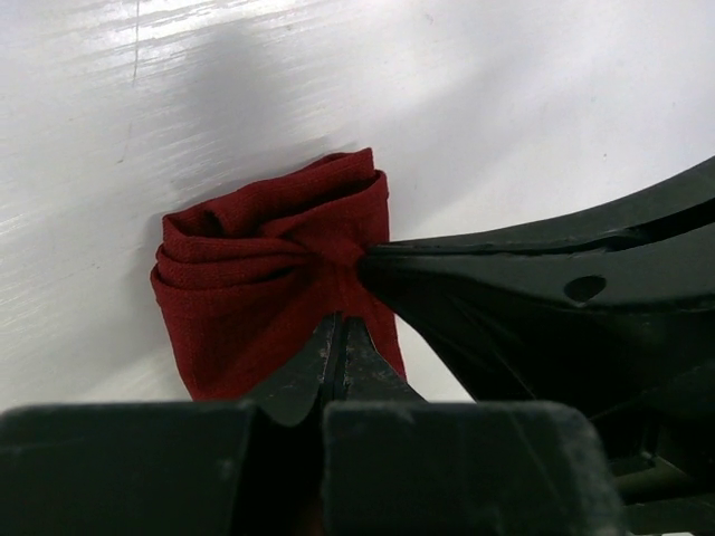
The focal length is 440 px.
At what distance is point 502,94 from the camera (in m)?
0.204

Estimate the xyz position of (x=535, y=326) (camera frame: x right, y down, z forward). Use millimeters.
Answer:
(44, 13, 110)

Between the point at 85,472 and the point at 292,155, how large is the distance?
0.439 ft

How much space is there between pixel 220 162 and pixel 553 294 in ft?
0.345

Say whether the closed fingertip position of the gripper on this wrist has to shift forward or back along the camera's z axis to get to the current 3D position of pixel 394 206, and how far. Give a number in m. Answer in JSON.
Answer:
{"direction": "forward", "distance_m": 0.039}

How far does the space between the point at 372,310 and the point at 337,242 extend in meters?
0.037

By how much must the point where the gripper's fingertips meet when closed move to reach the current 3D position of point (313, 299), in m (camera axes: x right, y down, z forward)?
(-0.011, -0.007, 0.011)

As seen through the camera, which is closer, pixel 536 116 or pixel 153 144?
pixel 153 144

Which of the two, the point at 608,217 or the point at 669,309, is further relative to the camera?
the point at 608,217

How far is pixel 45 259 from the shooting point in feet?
0.393

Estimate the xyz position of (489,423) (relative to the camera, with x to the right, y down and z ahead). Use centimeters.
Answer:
(1.0, 1.1, 3.3)

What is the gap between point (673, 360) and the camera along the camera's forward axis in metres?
0.083

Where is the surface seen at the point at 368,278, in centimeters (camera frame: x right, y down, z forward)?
(0.3, 0.1, 15.0)

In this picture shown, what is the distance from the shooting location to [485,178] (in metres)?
0.217

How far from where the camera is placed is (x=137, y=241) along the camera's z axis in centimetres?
13.2

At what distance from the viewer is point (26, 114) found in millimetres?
108

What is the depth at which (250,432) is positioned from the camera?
39mm

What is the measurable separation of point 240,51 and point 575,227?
109mm

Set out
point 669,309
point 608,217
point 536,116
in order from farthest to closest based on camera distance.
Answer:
point 536,116 > point 608,217 > point 669,309

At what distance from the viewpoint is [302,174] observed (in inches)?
5.77

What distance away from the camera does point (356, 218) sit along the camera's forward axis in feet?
0.499

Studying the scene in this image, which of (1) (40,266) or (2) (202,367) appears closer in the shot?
(1) (40,266)

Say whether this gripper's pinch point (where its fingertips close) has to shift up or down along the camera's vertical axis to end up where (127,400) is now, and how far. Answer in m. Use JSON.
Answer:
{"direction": "down", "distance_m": 0.027}

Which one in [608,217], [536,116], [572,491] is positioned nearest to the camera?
[572,491]

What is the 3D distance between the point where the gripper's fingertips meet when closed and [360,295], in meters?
0.021

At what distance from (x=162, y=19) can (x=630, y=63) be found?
26.6 centimetres

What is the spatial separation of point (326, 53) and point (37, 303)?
11.8 centimetres
